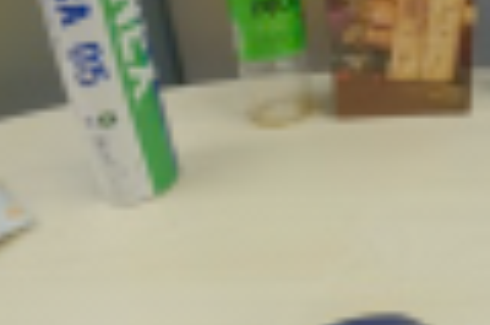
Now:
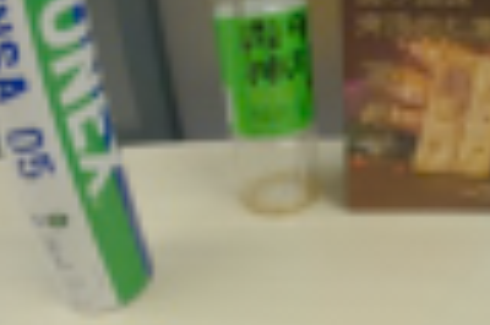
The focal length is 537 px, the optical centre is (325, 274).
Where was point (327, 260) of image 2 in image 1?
[324, 151]
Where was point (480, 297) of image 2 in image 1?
[450, 167]
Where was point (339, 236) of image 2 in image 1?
[332, 135]
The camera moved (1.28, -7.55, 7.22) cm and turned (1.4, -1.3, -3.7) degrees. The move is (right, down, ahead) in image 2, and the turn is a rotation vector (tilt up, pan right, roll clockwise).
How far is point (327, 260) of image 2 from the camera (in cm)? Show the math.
Match in image 1: (324, 151)
Lens distortion: small
Without the rotation = (324, 151) rotated by (-1.4, 1.3, 3.7) degrees = (344, 165)
Parallax in y = 165 - 260 = -95 px
Pixels from centre = 165 - 274 = -109 px
Depth = (focal length · move down - pixels from centre · move ahead) / parallax = (537 · (-7.55) - (-109) · 7.22) / (-95) = (-4054.35 - (-786.98)) / (-95) = -3267.37 / (-95) = 34.4 cm
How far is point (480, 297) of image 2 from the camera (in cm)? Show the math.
Match in image 1: (450, 167)
Lens distortion: too large to triangulate
Depth ≈ 30.5 cm
